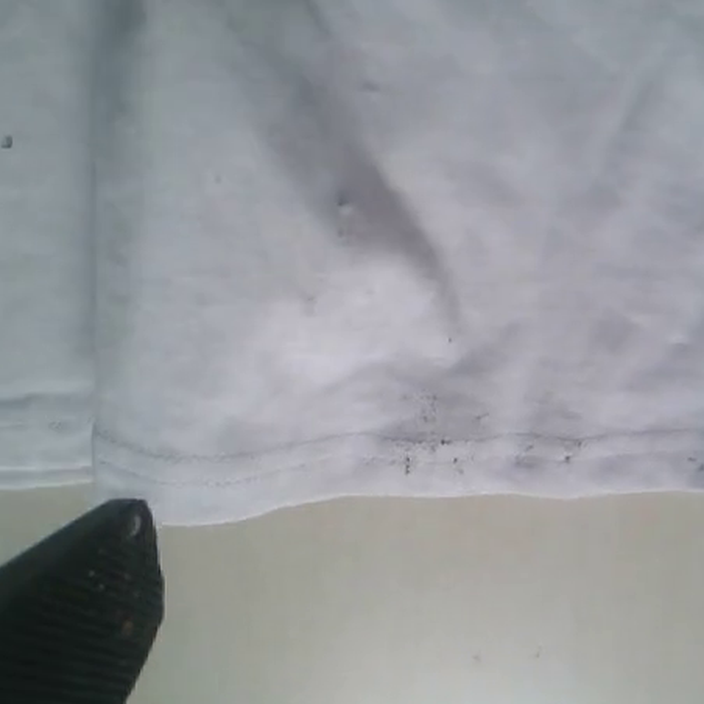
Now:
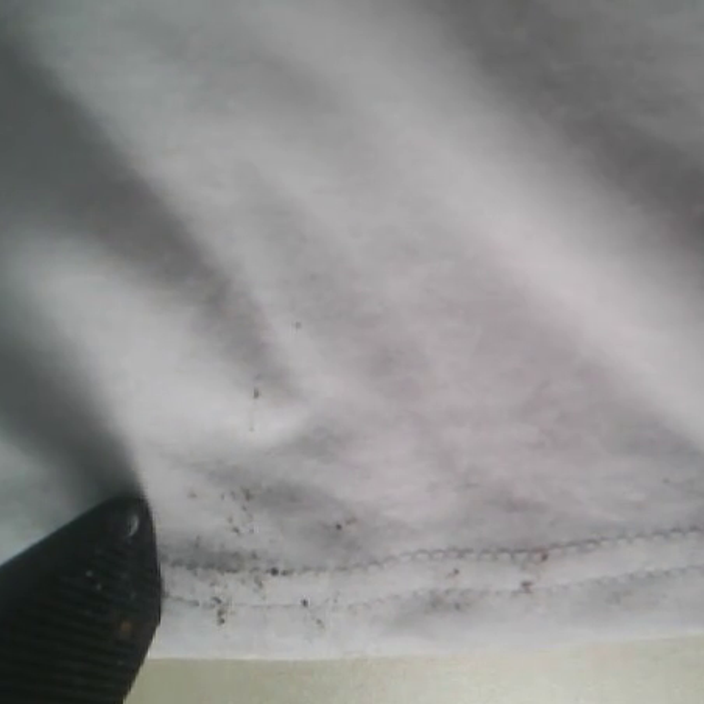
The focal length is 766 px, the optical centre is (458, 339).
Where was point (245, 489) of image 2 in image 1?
[433, 394]
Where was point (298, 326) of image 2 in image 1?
[482, 306]
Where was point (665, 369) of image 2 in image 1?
[654, 336]
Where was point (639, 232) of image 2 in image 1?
[647, 270]
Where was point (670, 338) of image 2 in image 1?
[657, 321]
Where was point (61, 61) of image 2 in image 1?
[405, 179]
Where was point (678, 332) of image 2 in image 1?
[661, 318]
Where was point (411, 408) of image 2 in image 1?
[530, 352]
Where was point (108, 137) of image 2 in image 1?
[417, 213]
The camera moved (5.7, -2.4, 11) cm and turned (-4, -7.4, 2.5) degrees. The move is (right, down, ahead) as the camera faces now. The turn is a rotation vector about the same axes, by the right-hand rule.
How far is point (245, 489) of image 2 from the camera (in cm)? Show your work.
Same point in image 1: (433, 394)
Lens distortion: small
With the camera's turn undone = (433, 394) rotated by (4, 7.4, -2.5) degrees = (533, 339)
Shift in x = 533 - 245 = 288 px
Pixels from centre = 533 - 458 = 75 px
Depth = (focal length * move right - pixels from centre * move ahead) / shift = (766 * 5.7 - 75 * 11) / 288 = (4366.2 - 825) / 288 = 3541.2 / 288 = 12.3 cm
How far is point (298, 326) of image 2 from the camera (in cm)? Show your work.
Same point in image 1: (482, 306)
Lens distortion: small
With the camera's turn undone = (482, 306) rotated by (4, 7.4, -2.5) degrees = (580, 248)
Shift in x = 580 - 298 = 282 px
Pixels from centre = 580 - 458 = 122 px
Depth = (focal length * move right - pixels from centre * move ahead) / shift = (766 * 5.7 - 122 * 11) / 282 = (4366.2 - 1342) / 282 = 3024.2 / 282 = 10.7 cm
